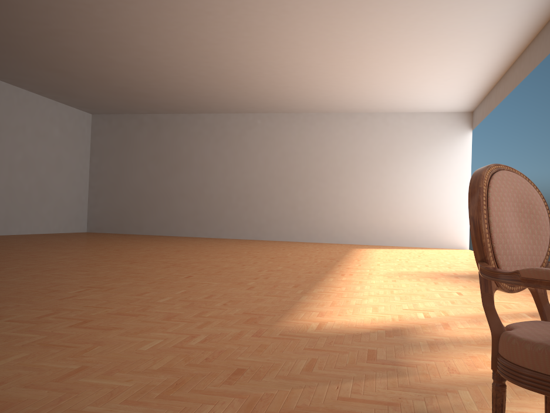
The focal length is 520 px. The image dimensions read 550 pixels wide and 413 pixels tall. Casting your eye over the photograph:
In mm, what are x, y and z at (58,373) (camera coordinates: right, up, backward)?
(-963, -743, -2315)

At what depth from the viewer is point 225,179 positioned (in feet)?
54.6

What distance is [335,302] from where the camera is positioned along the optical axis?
15.0 ft

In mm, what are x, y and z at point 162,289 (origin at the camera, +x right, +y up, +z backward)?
(-1075, -795, -4960)

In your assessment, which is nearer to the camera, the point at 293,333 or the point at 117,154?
the point at 293,333

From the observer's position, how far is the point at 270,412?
195 centimetres

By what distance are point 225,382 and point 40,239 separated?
11534 millimetres

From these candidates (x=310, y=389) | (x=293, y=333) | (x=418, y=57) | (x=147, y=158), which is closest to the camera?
(x=310, y=389)

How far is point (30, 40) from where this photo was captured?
10.1 meters

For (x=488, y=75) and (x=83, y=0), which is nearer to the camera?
(x=83, y=0)

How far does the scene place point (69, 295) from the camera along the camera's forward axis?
4.45 m

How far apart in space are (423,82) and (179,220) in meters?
8.74

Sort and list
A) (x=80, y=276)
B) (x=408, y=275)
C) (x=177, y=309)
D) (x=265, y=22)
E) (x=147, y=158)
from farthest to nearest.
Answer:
(x=147, y=158)
(x=265, y=22)
(x=408, y=275)
(x=80, y=276)
(x=177, y=309)

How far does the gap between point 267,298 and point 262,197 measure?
11.7 metres

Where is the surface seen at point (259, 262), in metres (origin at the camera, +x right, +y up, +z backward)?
(-0.25, -0.89, -8.25)

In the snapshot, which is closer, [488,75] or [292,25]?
[292,25]

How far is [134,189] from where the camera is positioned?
17.2m

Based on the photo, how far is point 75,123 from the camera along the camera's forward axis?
658 inches

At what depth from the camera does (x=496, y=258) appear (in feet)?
5.14

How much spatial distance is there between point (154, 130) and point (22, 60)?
592 cm

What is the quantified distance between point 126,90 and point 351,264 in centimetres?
857

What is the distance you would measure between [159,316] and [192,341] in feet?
2.50

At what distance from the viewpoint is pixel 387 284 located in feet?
19.8
